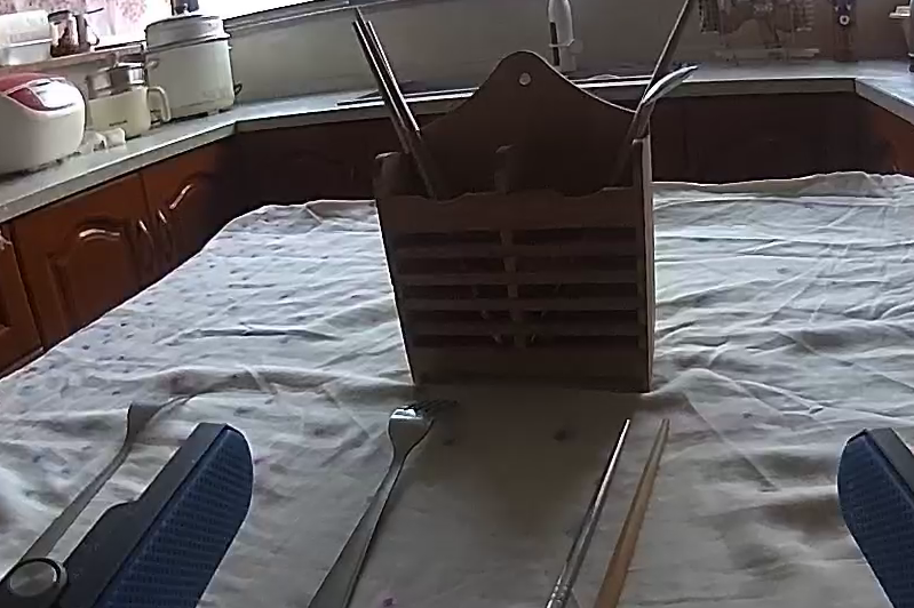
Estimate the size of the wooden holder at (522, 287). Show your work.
Real size ~ 19.0 cm
Opposite edges: (514, 55), (514, 380)
Size in pixels = 380 - 55 = 325 px
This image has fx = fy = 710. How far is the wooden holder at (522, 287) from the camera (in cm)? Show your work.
Distance from the camera = focal length * real size / size in pixels = 710 * 19.0 / 325 = 41.5 cm
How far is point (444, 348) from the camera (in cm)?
39.9
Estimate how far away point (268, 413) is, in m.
0.383
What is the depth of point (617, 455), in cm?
32.2
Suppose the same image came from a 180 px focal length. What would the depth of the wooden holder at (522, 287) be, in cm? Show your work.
Distance from the camera = focal length * real size / size in pixels = 180 * 19.0 / 325 = 10.5 cm
